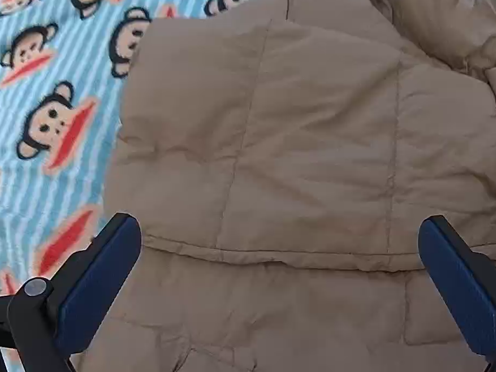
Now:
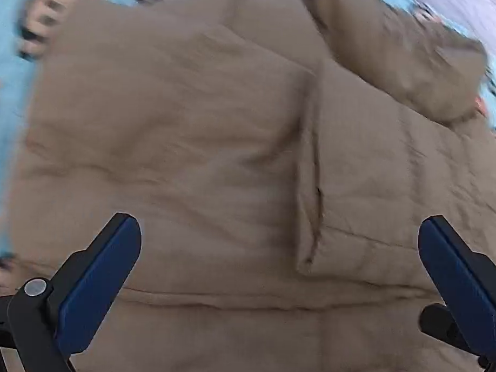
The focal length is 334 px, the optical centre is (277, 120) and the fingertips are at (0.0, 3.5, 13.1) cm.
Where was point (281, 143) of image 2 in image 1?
[347, 106]
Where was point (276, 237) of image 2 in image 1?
[351, 195]
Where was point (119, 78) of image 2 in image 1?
[192, 74]
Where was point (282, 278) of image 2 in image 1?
[359, 238]
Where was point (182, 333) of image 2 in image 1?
[257, 291]
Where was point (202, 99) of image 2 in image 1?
[268, 80]
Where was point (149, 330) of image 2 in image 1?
[225, 288]
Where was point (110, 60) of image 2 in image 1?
[183, 63]
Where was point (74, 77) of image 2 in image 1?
[155, 79]
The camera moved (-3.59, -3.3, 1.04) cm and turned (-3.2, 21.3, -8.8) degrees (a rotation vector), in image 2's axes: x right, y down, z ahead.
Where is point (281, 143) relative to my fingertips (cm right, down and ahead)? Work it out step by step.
Match in image 1: (347, 106)
Lens distortion: small
With the camera's turn undone = (347, 106) rotated by (3.2, -21.3, 8.8) degrees = (225, 89)
Parallax in x = 225 - 281 = -56 px
Pixels from centre = 225 - 277 = -52 px
Depth = (focal length * move right - pixels from centre * move ahead) / parallax = (334 * (-3.59) - (-52) * 1.04) / (-56) = (-1199.06 - (-54.08)) / (-56) = -1144.98 / (-56) = 20.4 cm
Right of the camera = (x - centre x) * depth / focal length = (281 - 277) * 20.4 / 334 = 0.2 cm
Down from the camera = (y - centre y) * depth / focal length = (143 - 120) * 20.4 / 334 = 1.4 cm
From the fingertips = (right, down, depth) - fingertips = (0.2, 1.4, 20.4) - (0.0, 3.5, 13.1) = (0.2, -2.1, 7.3) cm
Is that point where the fingertips would close? no
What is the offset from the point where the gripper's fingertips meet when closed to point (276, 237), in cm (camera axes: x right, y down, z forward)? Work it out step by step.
Match in image 1: (351, 195)
Lens distortion: small
With the camera's turn undone = (351, 195) rotated by (3.2, -21.3, 8.8) degrees = (215, 176)
Parallax in x = 215 - 276 = -61 px
Pixels from centre = 215 - 277 = -62 px
Depth = (focal length * move right - pixels from centre * move ahead) / parallax = (334 * (-3.59) - (-62) * 1.04) / (-61) = (-1199.06 - (-64.48)) / (-61) = -1134.58 / (-61) = 18.6 cm
Right of the camera ~ -0.1 cm
Down from the camera ~ 6.9 cm
From the fingertips = (right, down, depth) - fingertips = (-0.1, 6.9, 18.6) - (0.0, 3.5, 13.1) = (-0.1, 3.4, 5.5) cm
Is that point where the fingertips would close? no
